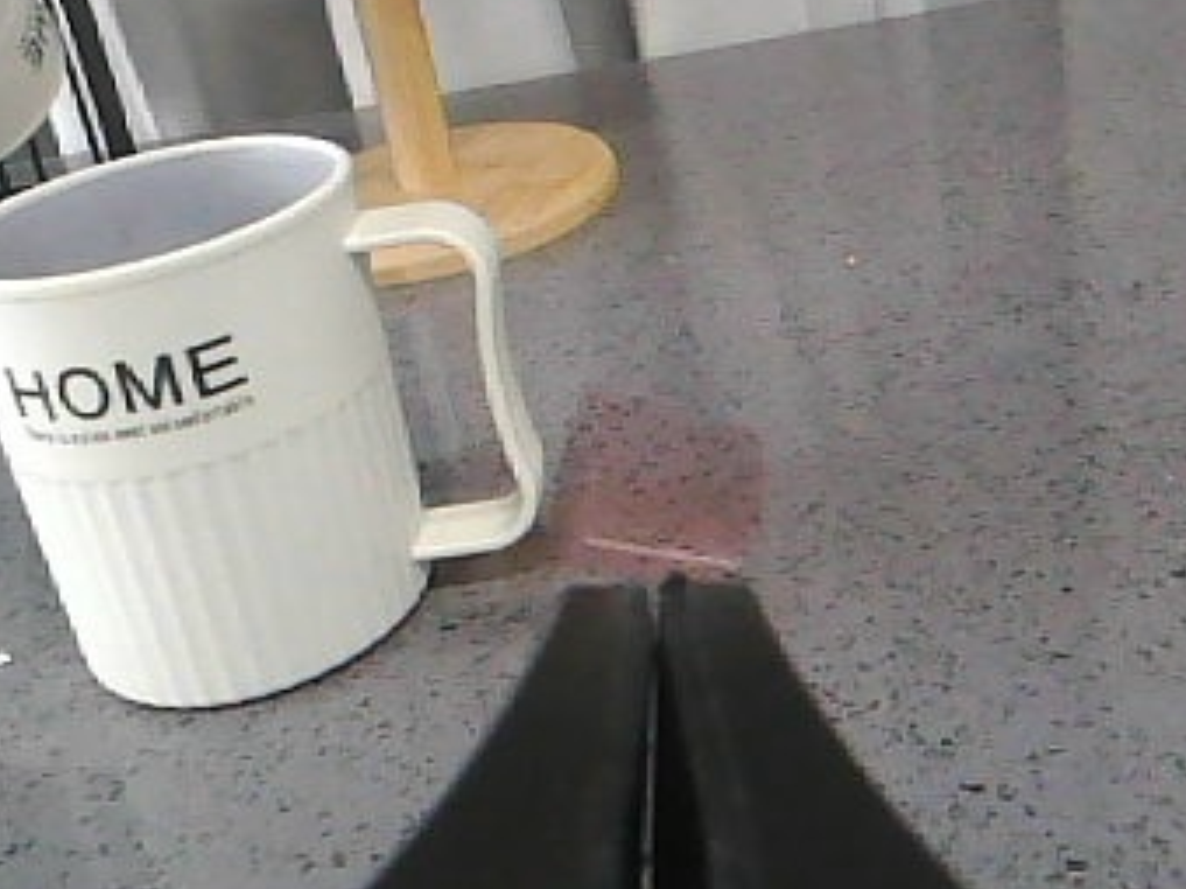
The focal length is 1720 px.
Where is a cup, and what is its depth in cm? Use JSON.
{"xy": [211, 414], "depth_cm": 32.3}
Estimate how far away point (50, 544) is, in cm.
34.8
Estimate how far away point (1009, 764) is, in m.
0.291
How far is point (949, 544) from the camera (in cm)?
35.9
